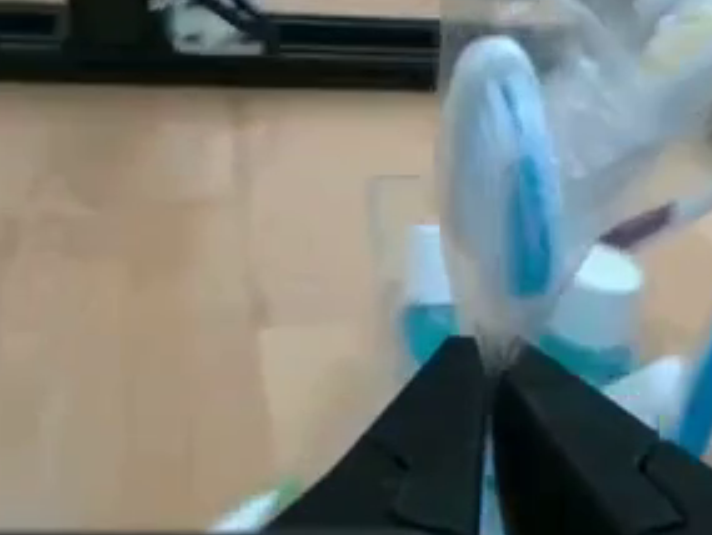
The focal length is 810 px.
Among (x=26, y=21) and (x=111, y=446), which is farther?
(x=26, y=21)

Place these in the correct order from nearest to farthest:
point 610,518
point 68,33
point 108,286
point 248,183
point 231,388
point 610,518 → point 231,388 → point 108,286 → point 248,183 → point 68,33

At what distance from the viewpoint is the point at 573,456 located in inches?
2.78

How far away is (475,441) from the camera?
0.07m

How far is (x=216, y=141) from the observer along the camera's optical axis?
43.1cm

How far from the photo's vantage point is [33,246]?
0.34 m

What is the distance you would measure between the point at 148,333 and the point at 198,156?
135 millimetres

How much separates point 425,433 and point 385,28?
48.0 cm

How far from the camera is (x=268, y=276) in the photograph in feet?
1.13

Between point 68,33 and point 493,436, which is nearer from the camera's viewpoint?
point 493,436

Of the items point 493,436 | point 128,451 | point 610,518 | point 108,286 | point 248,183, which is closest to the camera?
point 610,518

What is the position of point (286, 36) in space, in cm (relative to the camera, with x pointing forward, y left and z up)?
(50.7, 4.4, 14.7)

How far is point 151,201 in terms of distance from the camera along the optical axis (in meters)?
0.38

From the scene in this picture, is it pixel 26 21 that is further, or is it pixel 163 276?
pixel 26 21

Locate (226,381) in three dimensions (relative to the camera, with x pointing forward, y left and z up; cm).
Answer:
(29.5, 4.6, -4.0)

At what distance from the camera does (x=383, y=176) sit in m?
0.42

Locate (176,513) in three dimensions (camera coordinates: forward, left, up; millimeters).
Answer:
(250, 54, -74)

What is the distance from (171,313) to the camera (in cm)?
32.0

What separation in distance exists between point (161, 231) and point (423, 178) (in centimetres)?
13.9

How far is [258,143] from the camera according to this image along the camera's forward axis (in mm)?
433

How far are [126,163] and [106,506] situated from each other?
0.20 metres

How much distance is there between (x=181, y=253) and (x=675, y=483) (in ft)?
1.00

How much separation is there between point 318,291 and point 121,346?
3.24 inches
